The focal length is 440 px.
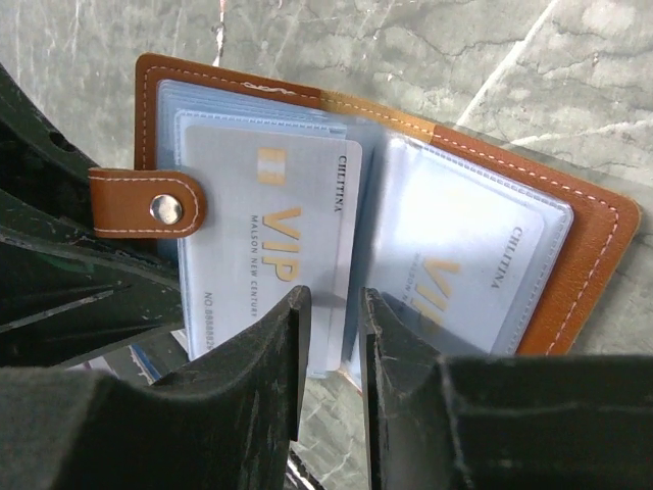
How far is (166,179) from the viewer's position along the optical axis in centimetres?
13.7

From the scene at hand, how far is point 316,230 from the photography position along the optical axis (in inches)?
5.68

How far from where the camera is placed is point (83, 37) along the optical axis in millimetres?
316

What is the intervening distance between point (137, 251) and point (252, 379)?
9.5 cm

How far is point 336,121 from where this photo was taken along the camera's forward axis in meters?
0.137

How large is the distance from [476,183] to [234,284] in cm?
8.6

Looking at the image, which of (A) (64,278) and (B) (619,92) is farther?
(A) (64,278)

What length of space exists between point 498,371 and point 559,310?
0.292ft

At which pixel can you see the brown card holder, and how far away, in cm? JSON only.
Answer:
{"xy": [585, 254], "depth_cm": 10.1}

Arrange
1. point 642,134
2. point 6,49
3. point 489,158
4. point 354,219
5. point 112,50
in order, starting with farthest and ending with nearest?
point 6,49
point 112,50
point 354,219
point 489,158
point 642,134

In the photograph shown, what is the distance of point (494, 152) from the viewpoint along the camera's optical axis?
11.4cm

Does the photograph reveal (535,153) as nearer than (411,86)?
Yes

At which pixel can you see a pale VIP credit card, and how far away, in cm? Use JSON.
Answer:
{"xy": [258, 245], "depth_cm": 14.7}

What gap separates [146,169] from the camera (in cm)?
15.3

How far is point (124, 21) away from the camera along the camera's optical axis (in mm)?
263

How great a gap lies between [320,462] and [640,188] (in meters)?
0.173

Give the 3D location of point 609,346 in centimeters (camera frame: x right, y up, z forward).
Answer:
(6.9, -2.5, 10.4)

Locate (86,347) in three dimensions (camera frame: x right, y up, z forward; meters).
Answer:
(-0.086, -0.037, 0.163)

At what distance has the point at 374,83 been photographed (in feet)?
0.460
